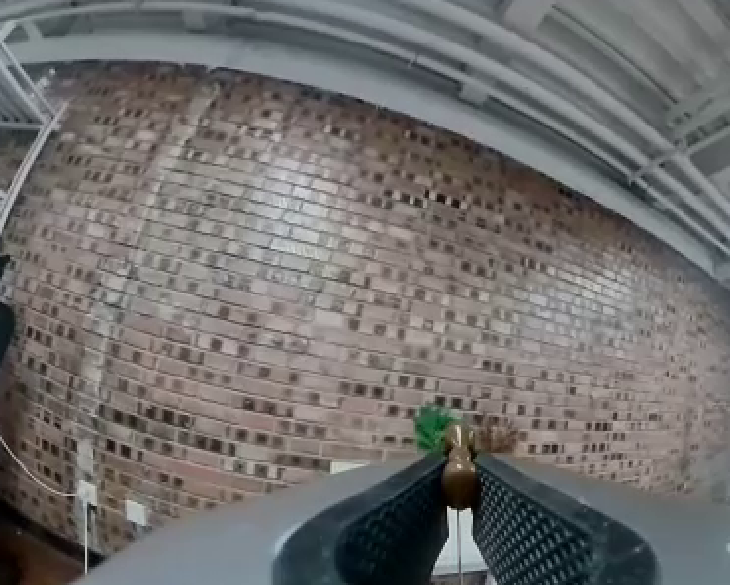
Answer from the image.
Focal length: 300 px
Q: how about the spot at pixel (252, 451), is it farther than 150 cm from the camera
A: no
Q: i need the depth for the spot at pixel (671, 356)
[cm]
A: roughly 130.9 cm
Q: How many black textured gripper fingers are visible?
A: Two fingers
Q: Work out how far the spot at pixel (653, 214) is from the camera's viewpoint. [cm]
A: roughly 153.4 cm
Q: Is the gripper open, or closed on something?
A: It is closed on a shiny brown object.
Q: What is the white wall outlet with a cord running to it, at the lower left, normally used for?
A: It is used to connect a device's cord to power or a network.
Q: Between the spot located at (459, 489) and the spot at pixel (602, 329), which is further from where the shot was taken?
A: the spot at pixel (602, 329)
